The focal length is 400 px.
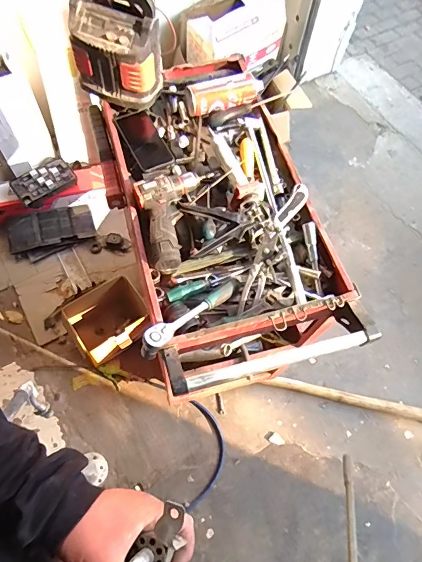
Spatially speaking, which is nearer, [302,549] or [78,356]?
[302,549]

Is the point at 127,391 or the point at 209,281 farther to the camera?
the point at 127,391

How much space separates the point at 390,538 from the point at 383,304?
82.7 centimetres

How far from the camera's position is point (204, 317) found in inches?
31.18

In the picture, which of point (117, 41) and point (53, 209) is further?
point (53, 209)

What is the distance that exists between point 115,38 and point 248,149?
35.7 centimetres

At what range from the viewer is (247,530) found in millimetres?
1243

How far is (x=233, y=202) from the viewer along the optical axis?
0.835 meters

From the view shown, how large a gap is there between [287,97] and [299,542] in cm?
167.5

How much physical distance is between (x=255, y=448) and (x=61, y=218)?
117.3 cm

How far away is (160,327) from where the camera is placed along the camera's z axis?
26.61 inches

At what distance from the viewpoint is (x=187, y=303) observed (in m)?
0.785

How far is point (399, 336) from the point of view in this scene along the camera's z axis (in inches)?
62.20

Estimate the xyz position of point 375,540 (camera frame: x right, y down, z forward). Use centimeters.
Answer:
(52.5, 83.0, 125.6)

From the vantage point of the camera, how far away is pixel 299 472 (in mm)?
1330

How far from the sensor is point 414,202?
6.082 ft

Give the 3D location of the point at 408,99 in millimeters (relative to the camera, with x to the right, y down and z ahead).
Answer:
(1064, -983, 2239)

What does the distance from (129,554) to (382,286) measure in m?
1.544

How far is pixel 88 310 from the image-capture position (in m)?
1.434

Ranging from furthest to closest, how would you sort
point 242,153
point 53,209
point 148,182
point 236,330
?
point 53,209
point 242,153
point 148,182
point 236,330

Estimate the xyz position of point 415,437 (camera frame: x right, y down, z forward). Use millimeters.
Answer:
(714, 549, 1396)

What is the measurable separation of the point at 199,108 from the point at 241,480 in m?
1.145

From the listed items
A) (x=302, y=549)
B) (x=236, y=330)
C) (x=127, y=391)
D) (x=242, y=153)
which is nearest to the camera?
(x=236, y=330)
